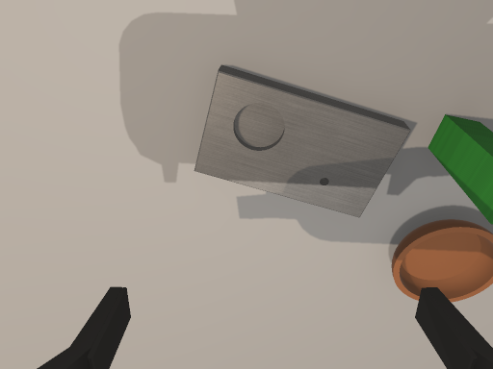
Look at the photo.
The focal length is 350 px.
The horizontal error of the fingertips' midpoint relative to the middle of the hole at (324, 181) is 2.7 cm.
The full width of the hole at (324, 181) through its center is 0.4 cm.
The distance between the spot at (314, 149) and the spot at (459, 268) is 10.9 cm.
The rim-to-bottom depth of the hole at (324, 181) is 0.5 cm.
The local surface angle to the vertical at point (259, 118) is 90°.
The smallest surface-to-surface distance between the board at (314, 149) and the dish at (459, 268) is 2.7 cm.
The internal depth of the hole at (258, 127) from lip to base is 0.3 cm.
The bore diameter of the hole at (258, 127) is 2.1 cm.
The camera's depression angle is 58°.
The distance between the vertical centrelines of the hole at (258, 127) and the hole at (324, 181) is 3.9 cm.
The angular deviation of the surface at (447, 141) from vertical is 0°.
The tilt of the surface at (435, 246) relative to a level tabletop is 0°.
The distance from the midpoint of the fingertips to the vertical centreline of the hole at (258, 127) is 4.2 cm.
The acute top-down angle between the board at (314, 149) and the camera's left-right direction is 16°.
